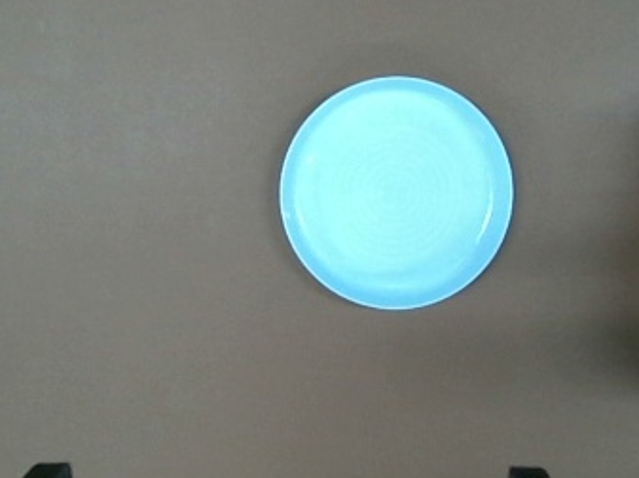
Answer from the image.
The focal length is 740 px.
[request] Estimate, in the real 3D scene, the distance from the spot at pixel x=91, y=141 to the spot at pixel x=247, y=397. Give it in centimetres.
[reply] 25 centimeters
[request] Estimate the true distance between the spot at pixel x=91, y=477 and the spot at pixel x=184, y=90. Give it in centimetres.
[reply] 34 centimeters
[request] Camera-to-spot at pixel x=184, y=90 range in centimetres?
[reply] 60 centimeters
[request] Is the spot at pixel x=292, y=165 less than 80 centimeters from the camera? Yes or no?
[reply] Yes
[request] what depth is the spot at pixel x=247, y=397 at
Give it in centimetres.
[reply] 62 centimeters
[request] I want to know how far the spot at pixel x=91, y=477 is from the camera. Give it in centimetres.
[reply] 63 centimeters
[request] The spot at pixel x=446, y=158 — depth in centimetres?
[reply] 60 centimeters
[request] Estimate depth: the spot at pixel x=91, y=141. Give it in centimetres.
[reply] 61 centimeters
